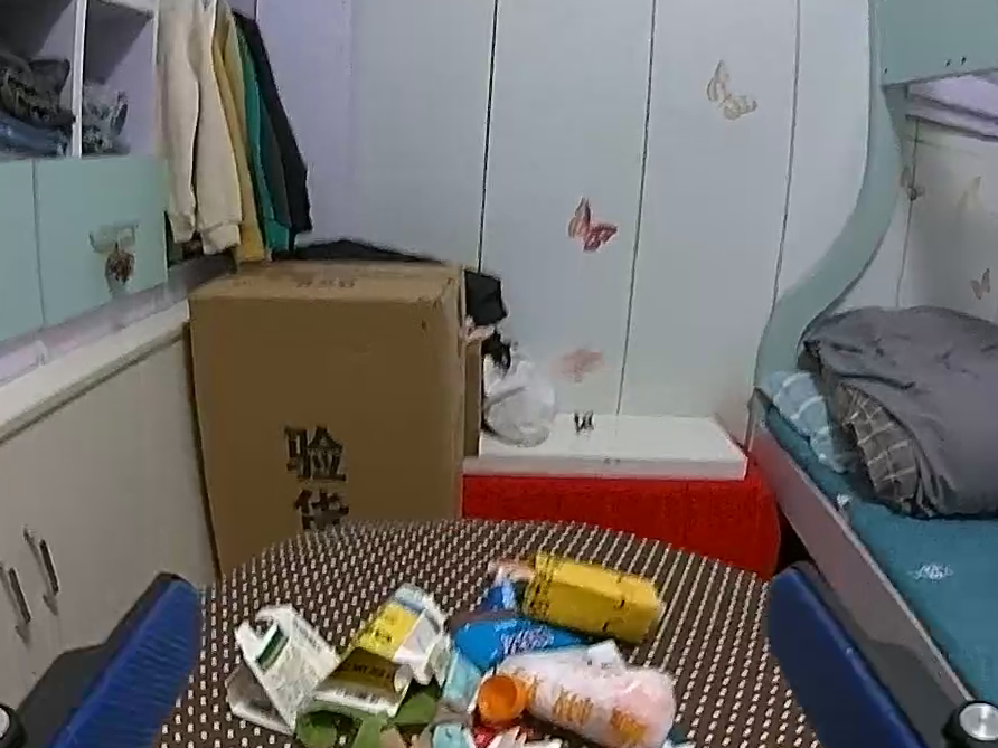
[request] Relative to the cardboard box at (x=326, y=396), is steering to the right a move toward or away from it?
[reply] away from
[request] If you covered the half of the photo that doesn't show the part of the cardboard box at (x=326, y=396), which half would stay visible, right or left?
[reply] left
